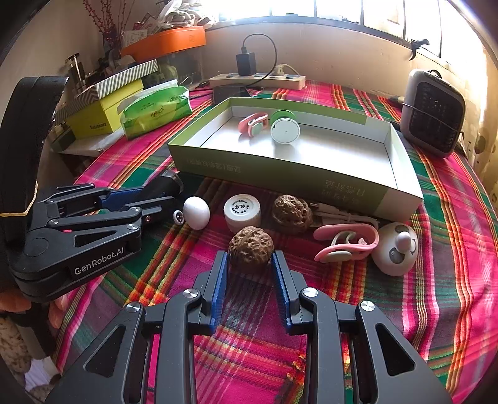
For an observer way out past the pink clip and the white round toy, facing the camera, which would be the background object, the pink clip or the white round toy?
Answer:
the white round toy
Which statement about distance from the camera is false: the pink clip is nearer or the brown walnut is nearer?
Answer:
the pink clip is nearer
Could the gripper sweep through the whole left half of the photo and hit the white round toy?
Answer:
no
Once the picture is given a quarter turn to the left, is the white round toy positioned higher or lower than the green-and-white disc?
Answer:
higher
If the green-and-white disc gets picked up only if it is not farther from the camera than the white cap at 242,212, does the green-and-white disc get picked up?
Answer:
no
